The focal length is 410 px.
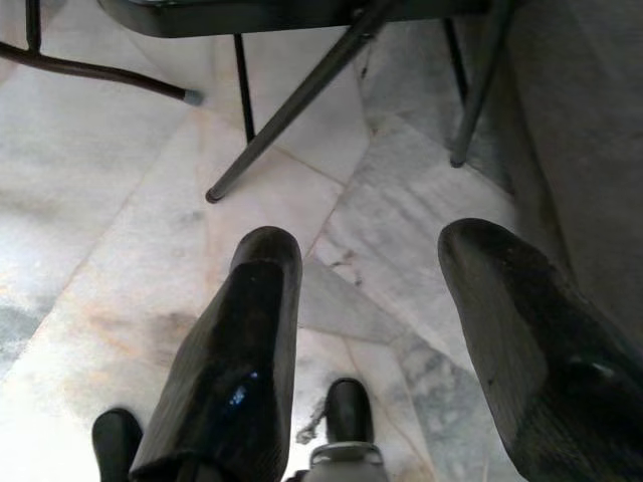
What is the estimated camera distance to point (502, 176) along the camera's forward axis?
0.73m

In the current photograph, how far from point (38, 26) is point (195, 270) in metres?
0.45

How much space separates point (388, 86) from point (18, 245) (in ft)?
2.31

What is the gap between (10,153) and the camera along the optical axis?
2.374 ft

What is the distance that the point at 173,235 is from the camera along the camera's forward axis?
693mm

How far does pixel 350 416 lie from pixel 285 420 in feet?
2.00

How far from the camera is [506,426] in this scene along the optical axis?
0.07 meters

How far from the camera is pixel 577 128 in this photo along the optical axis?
422 mm

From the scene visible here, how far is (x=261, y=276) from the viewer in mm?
73

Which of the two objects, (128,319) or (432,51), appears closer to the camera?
(128,319)

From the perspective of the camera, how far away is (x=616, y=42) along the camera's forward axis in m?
0.37

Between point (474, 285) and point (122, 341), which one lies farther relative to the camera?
point (122, 341)

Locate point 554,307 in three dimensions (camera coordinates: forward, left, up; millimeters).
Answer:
(63, -36, -11)

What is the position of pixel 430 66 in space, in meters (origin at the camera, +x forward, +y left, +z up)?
(0.766, -0.202, 0.325)

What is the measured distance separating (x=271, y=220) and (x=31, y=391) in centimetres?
46.5

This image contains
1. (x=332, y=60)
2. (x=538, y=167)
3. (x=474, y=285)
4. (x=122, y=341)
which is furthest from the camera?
(x=122, y=341)

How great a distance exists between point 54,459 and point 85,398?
0.10 metres

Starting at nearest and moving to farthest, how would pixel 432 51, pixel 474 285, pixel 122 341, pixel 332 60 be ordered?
pixel 474 285 → pixel 332 60 → pixel 122 341 → pixel 432 51

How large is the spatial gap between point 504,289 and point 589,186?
0.43m

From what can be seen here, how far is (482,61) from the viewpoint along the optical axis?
1.421 ft

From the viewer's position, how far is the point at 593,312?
6.3 cm

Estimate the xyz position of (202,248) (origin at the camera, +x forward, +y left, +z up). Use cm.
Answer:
(68.9, 20.3, -1.6)
